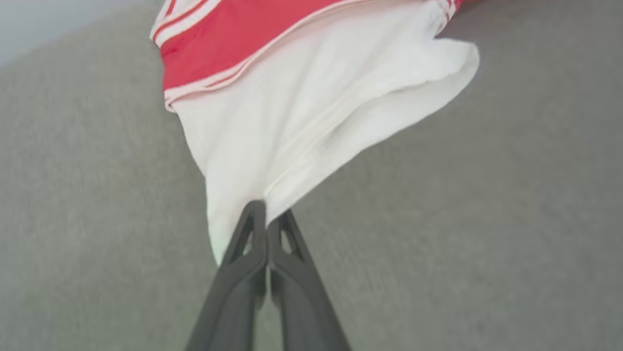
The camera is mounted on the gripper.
Depth reading at pixel (352, 23)? Use a full sentence.
Pixel (352, 23) is at a depth of 22.8 cm.
Which is nearer to the camera, would you say: pixel (158, 26) or pixel (63, 232)? Use a full sentence.
Of pixel (63, 232) and pixel (158, 26), the one nearer the lens is pixel (63, 232).
How much more remote from the camera is pixel (205, 50) than pixel (500, 179)? Use a full sentence.
Relative to the camera, pixel (205, 50) is deeper than pixel (500, 179) by 4.3 cm.
Need depth of pixel (88, 38) from the camera. Use a full sentence.
From the viewpoint of this photo, pixel (88, 38) is 26.4 cm away.
What depth would a depth sensor at the camera report for pixel (156, 17)? Use a full sentence.
Seen from the camera, pixel (156, 17) lies at a depth of 26.7 cm.
